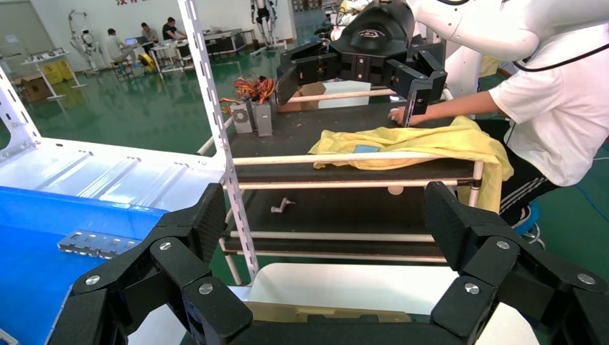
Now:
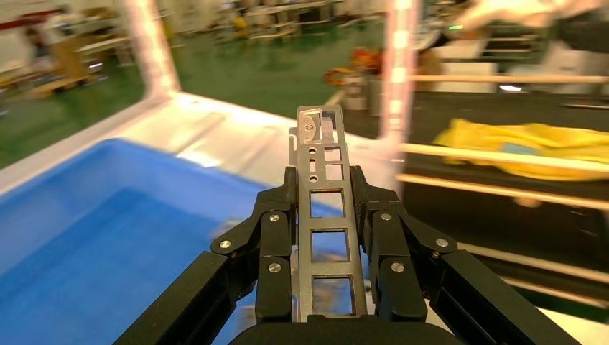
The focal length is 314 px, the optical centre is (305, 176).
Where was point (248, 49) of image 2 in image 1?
[160, 83]
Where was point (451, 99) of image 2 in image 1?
[327, 114]
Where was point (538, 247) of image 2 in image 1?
[404, 225]
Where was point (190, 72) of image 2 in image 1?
[98, 111]
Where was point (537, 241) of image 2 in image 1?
[404, 220]
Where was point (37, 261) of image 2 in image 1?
out of view
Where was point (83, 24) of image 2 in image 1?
out of view
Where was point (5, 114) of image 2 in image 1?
out of view
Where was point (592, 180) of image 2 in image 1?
[414, 165]
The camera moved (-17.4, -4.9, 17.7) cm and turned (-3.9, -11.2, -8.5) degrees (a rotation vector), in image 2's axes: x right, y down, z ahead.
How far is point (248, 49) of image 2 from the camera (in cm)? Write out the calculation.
In image 1: (160, 83)
Lens distortion: small
Corrected for the turn = (160, 83) rotated by (3.9, 11.2, 8.5) degrees = (242, 51)
Disparity in x = 242 - 248 = -6 px, too small to triangulate
Estimated depth ≈ 545.4 cm
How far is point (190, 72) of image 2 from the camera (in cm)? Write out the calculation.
In image 1: (98, 111)
Lens distortion: small
Corrected for the turn = (98, 111) rotated by (3.9, 11.2, 8.5) degrees = (186, 72)
Disparity in x = 186 - 190 = -4 px, too small to triangulate
Estimated depth ≈ 468.7 cm
